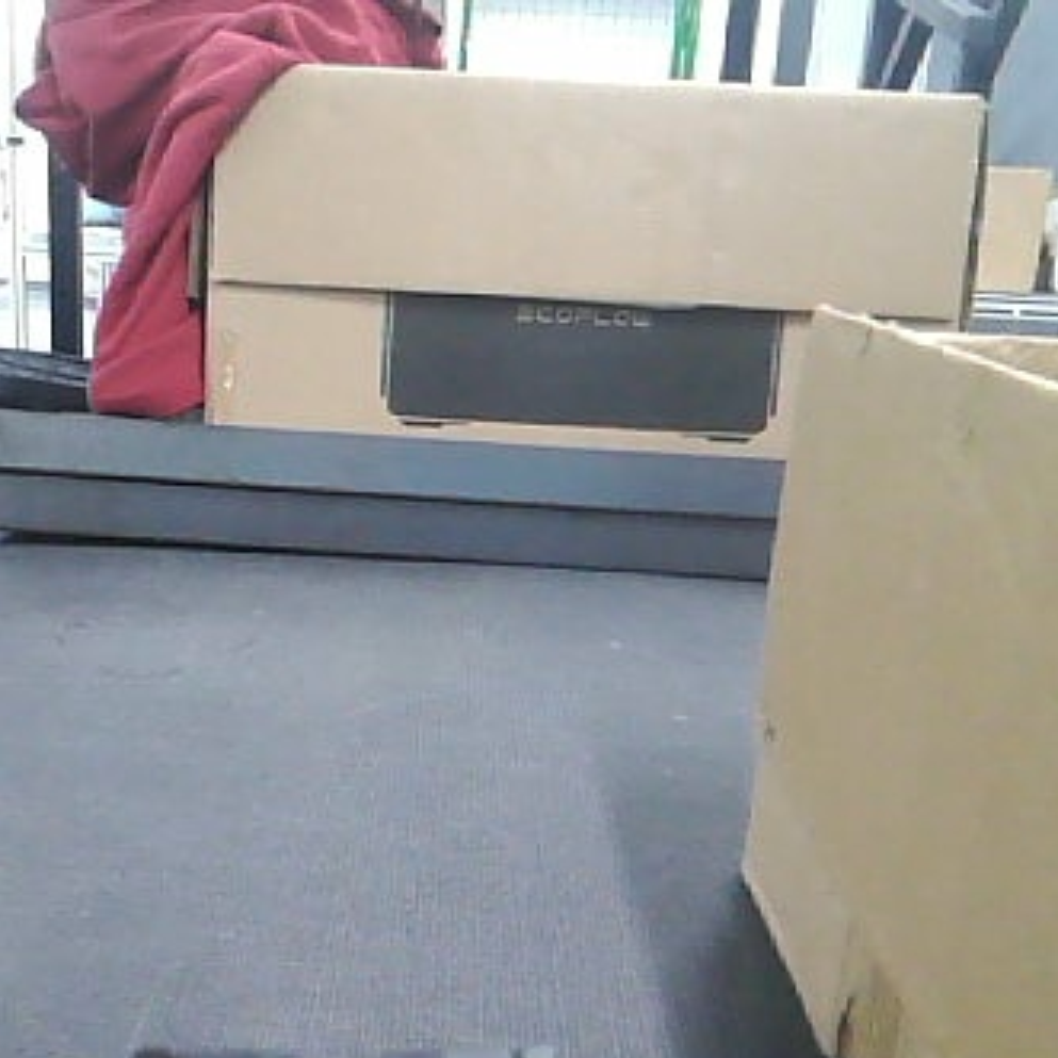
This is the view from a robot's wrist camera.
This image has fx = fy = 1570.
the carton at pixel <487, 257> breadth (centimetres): 21
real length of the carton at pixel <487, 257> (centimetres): 45
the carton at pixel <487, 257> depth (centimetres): 95
